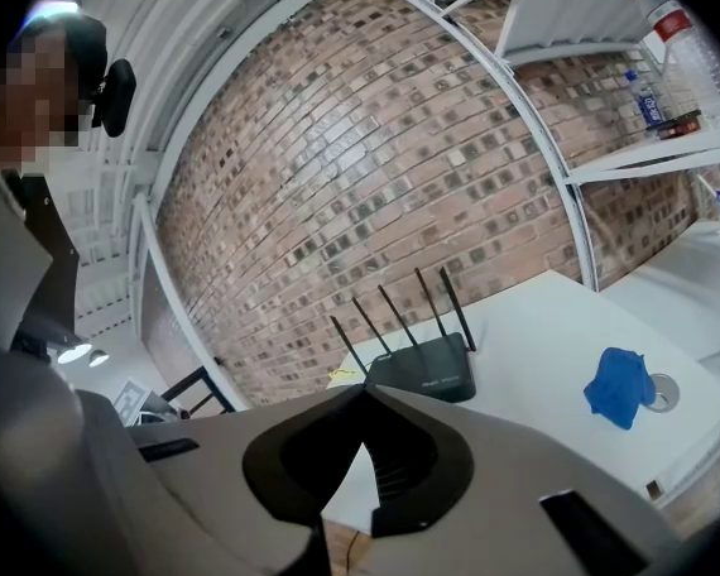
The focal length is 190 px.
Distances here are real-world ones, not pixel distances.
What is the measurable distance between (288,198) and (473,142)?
71.1 cm

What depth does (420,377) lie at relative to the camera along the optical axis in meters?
0.37

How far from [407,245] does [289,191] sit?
526 millimetres

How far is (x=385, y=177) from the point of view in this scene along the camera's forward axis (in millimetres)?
577

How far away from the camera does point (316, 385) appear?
1.03 m

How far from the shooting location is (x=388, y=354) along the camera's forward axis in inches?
20.47

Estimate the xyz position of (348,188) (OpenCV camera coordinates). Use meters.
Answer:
(-0.045, -0.355, 0.633)

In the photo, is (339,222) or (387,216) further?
(339,222)

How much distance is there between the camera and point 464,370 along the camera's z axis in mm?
312

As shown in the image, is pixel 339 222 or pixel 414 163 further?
pixel 339 222

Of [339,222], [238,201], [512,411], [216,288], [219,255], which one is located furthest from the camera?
[216,288]

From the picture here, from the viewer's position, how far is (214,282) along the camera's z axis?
1091 mm

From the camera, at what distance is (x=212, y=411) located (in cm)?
121.9

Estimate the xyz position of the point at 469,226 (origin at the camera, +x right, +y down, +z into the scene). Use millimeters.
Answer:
(348, -196, 537)

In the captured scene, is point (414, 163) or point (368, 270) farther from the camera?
point (368, 270)

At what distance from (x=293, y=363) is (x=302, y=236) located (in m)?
0.72

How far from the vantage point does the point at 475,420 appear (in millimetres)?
61

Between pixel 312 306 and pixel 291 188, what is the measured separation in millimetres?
515

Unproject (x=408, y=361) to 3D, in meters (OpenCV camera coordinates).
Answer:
(0.118, 0.181, 0.438)

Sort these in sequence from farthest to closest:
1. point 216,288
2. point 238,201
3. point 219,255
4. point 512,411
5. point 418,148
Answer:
point 216,288 > point 219,255 > point 238,201 > point 418,148 > point 512,411

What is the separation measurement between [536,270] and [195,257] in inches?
73.68

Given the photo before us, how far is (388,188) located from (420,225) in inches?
6.43

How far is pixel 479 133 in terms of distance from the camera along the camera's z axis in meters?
0.43
